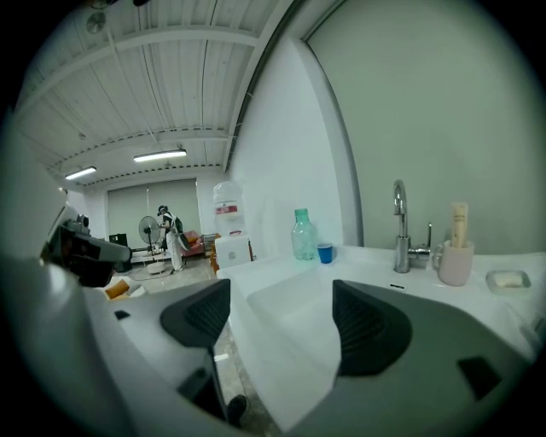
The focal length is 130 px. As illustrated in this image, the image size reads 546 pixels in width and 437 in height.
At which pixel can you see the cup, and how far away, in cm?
(324, 253), 50.4 cm

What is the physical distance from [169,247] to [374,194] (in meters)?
3.613

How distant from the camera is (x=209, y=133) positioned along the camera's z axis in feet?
7.503

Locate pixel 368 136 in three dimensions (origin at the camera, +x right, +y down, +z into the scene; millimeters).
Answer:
(438, -370, 472)

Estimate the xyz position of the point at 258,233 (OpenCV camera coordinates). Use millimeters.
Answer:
(-225, 239, 1696)

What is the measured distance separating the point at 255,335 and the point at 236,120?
2.666m

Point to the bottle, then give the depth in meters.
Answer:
(303, 235), 0.579 meters

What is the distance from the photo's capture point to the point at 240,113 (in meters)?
1.896

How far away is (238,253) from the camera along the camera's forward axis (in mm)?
1064

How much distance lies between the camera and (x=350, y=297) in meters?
0.062

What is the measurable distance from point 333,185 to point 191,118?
278.9 centimetres

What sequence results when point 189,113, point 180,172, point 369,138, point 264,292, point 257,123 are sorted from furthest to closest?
1. point 180,172
2. point 189,113
3. point 257,123
4. point 369,138
5. point 264,292

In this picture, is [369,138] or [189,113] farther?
[189,113]

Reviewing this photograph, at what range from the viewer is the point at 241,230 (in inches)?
45.87

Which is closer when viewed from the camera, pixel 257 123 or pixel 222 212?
pixel 222 212

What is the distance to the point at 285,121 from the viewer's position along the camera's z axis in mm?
829

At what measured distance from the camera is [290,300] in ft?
0.956

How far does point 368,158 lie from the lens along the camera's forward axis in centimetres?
50.0

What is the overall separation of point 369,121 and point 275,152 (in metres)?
0.747
